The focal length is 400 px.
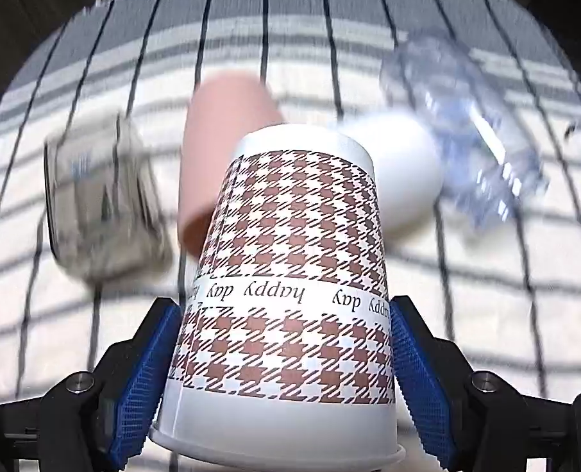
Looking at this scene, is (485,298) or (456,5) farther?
(456,5)

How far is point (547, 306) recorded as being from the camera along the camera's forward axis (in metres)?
0.206

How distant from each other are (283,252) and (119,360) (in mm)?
47

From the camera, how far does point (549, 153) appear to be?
252 mm

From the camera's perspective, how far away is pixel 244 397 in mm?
79

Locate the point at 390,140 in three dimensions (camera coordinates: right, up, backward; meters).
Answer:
(0.051, 0.047, -0.191)

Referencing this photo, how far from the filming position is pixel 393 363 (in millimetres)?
104

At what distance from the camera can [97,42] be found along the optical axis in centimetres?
34.9

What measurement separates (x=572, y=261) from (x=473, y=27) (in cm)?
24.2

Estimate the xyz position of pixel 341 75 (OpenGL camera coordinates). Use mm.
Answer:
(42, 128, -296)

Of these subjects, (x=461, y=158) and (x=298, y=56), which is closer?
(x=461, y=158)

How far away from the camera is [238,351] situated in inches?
3.33

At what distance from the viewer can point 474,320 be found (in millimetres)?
209

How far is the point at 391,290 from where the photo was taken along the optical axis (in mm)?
223

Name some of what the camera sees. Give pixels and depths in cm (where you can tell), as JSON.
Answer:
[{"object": "white cup", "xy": [397, 172], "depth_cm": 19.1}, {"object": "paper cup", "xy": [294, 263], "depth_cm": 9.4}, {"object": "clear plastic cup", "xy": [461, 127]}]

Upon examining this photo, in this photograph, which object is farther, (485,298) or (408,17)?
(408,17)

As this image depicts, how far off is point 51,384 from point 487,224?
11.64 inches

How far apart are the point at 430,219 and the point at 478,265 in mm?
43
